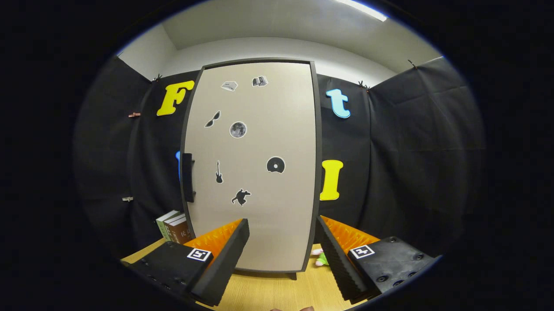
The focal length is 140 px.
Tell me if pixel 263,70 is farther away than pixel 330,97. no
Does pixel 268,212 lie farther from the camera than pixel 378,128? no
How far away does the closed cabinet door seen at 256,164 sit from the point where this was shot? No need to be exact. 339 millimetres
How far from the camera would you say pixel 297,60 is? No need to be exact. 342 millimetres
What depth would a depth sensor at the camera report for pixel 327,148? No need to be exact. 890 millimetres
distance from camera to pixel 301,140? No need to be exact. 337 millimetres
